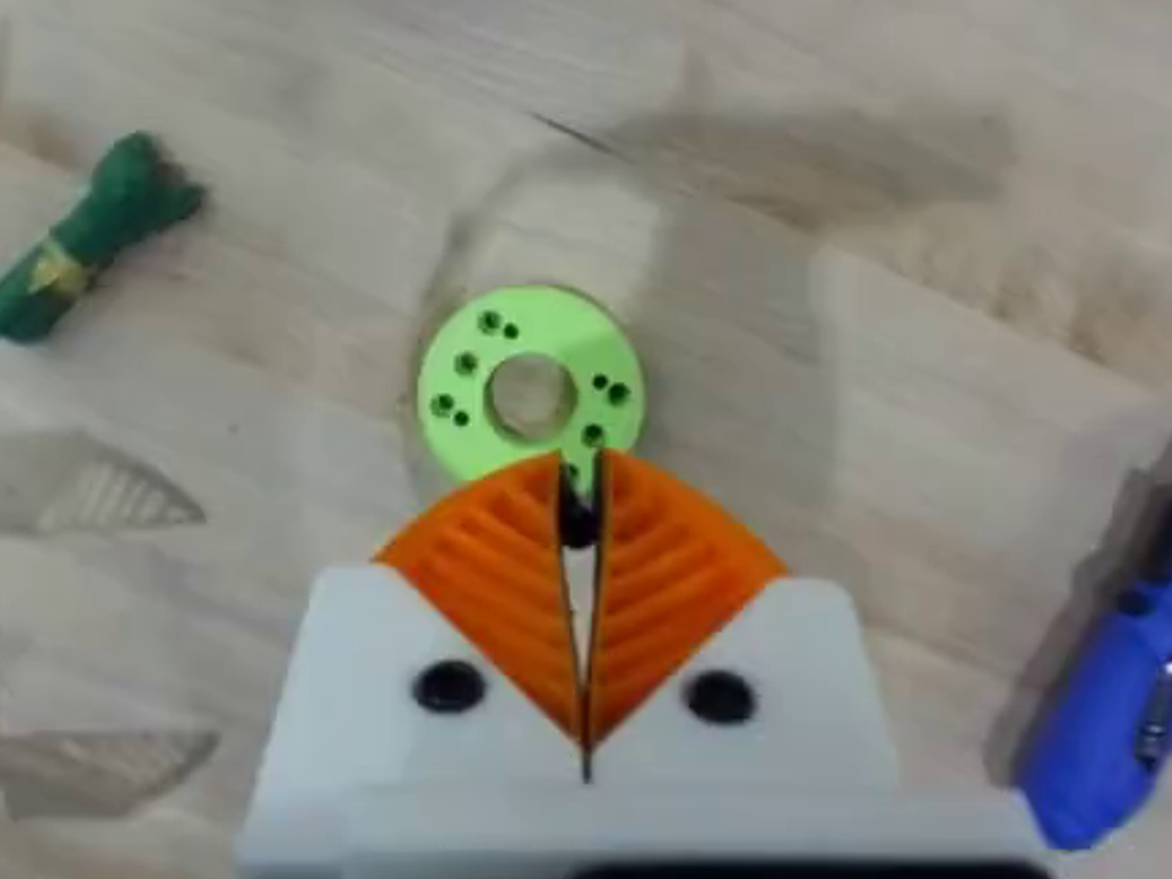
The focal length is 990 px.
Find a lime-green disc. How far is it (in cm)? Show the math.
Position in the image: (527, 397)
Edge pixels: (423, 376), (644, 396)
Apparent span = sqrt((644 - 423)**2 + (396 - 376)**2) = 222 px
True span ~ 8.7 cm
Distance = focal length * true span / apparent span = 990 * 8.7 / 222 = 38.8 cm
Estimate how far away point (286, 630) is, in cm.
43.3
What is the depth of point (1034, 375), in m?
0.406
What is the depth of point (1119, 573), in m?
0.425
